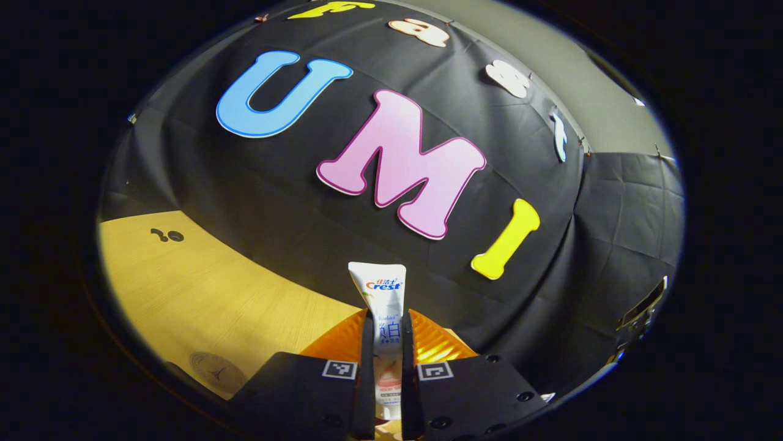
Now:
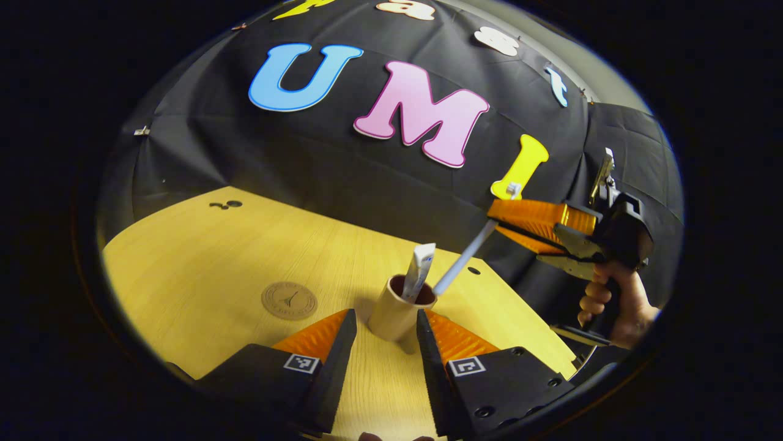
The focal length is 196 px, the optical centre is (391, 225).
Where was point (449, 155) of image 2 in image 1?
[429, 224]
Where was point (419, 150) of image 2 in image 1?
[394, 215]
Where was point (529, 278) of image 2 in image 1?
[500, 345]
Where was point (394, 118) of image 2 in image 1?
[368, 168]
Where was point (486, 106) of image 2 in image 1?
[482, 162]
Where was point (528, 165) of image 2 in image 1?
[517, 236]
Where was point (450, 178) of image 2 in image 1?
[426, 251]
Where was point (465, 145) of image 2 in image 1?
[450, 212]
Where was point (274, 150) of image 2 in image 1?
[227, 183]
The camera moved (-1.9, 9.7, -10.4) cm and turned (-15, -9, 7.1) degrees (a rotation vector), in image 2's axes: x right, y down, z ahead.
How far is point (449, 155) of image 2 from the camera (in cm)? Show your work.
In image 1: (429, 224)
Lens distortion: too large to triangulate
Estimated depth ≈ 56.2 cm
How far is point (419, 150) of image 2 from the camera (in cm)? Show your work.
In image 1: (394, 215)
Lens distortion: too large to triangulate
Estimated depth ≈ 54.8 cm
